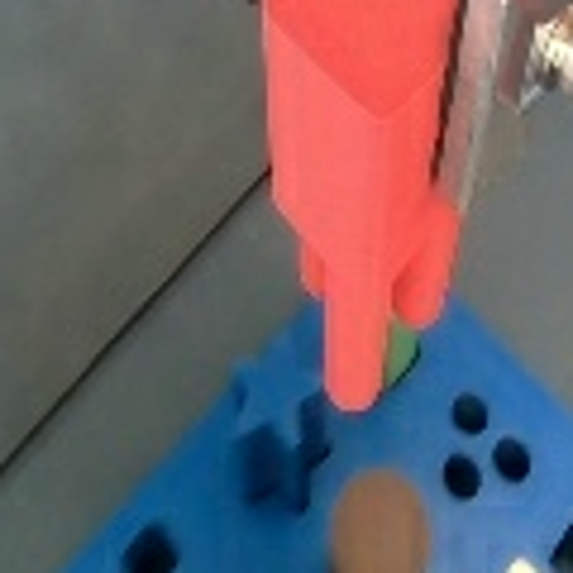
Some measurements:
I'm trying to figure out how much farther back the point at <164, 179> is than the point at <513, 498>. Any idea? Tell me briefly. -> About 4.5 inches.
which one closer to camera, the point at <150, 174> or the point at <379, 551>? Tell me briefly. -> The point at <379, 551>, by the look of it.
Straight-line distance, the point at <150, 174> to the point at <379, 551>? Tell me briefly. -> The distance is about 9.7 inches.
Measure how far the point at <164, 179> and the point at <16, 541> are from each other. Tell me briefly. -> They're about 7.0 inches apart.
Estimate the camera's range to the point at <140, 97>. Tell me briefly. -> Somewhere near 18.3 inches.
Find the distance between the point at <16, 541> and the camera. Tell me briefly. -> 16.5 inches.
